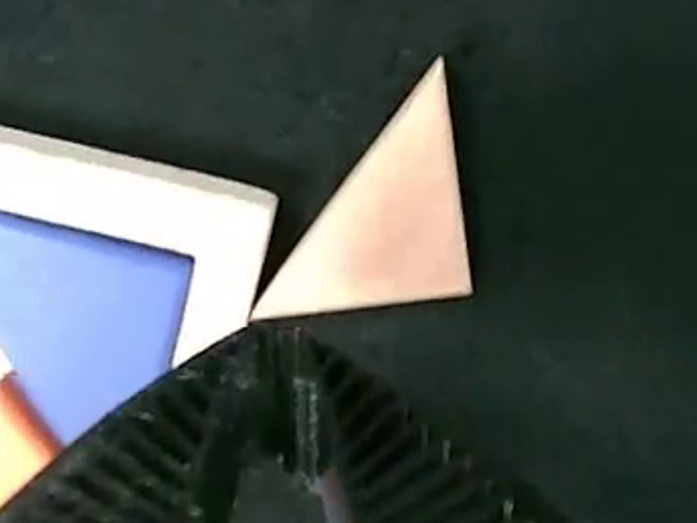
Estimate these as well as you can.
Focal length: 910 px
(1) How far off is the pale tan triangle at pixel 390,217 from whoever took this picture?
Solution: 0.141 metres
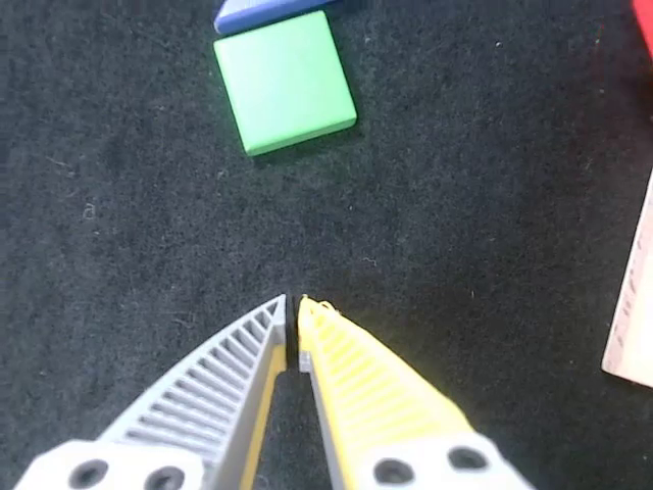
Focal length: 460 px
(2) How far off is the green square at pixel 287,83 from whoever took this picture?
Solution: 0.152 metres
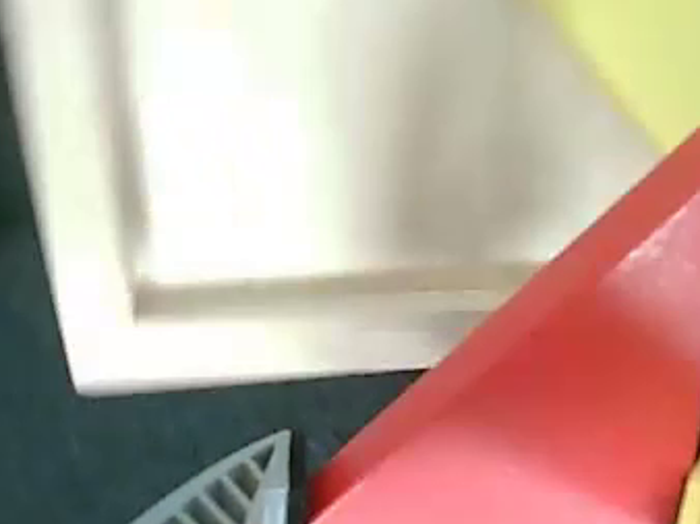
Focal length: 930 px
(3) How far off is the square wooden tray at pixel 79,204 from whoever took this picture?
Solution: 0.152 metres
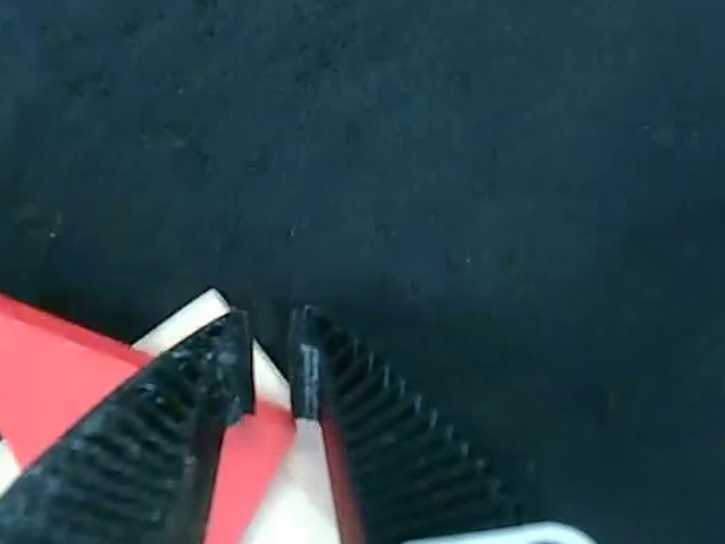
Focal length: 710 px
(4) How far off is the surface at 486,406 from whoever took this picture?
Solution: 0.154 metres
